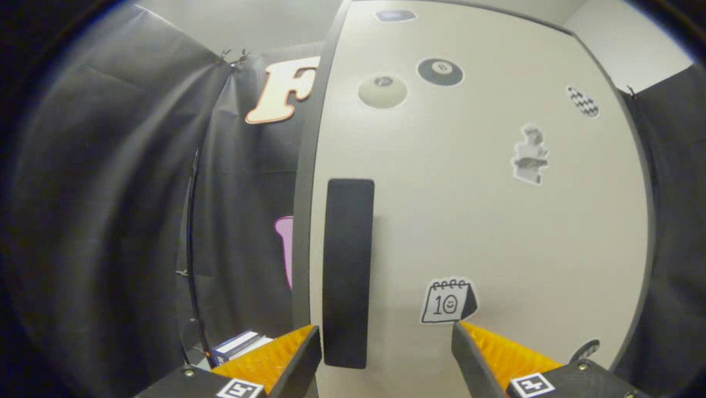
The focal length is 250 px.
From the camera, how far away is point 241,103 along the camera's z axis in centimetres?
73.3

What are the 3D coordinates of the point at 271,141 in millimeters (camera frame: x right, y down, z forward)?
(-233, -189, 676)

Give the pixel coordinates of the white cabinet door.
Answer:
(506, 250)

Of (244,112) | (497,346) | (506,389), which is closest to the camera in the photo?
(506,389)

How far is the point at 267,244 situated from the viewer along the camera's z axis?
2.020 ft

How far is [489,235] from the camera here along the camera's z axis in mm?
163

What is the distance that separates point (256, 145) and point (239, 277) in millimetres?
423

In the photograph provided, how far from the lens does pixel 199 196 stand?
0.68 meters

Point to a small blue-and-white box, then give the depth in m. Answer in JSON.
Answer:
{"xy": [239, 345], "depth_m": 0.430}

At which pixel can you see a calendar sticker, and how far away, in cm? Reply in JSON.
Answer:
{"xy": [449, 300], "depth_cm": 15.7}

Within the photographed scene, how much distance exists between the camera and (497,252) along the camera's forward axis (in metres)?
0.16

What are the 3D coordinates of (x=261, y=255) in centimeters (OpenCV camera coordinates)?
(-24.1, 15.9, 61.5)

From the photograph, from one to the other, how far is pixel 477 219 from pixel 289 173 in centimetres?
55.0

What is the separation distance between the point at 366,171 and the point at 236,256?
59.2 centimetres

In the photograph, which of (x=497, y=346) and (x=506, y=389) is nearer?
(x=506, y=389)

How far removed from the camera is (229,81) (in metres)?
0.78

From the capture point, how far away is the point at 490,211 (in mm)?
166

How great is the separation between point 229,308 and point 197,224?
296 millimetres

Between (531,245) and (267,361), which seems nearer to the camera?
(267,361)

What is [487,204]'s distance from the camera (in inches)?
6.60
